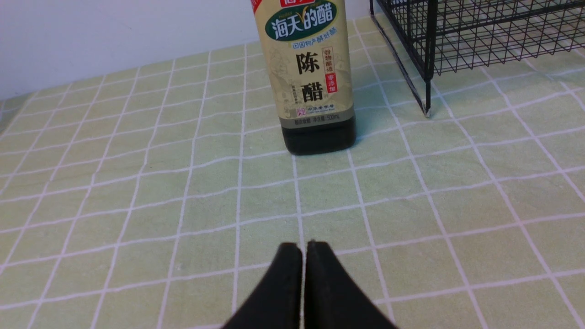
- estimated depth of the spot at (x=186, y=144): 0.416m
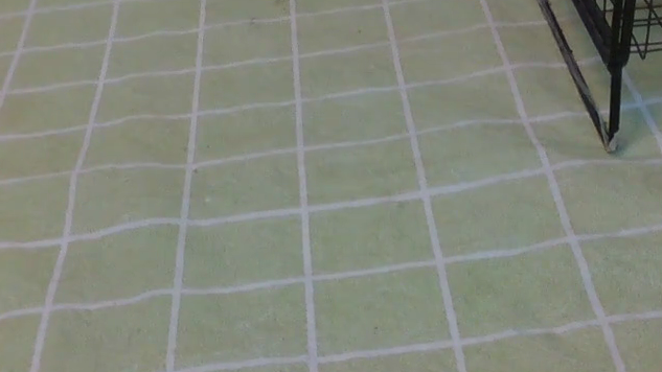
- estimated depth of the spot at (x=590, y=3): 0.403m
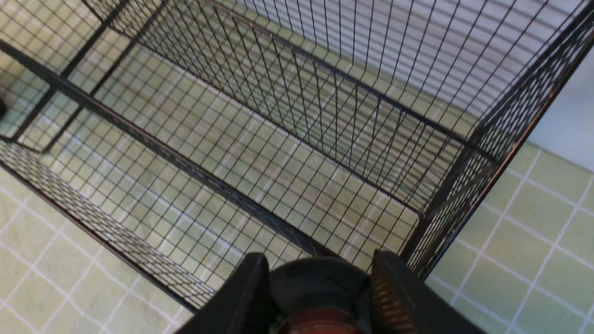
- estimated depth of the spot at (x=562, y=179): 0.380m
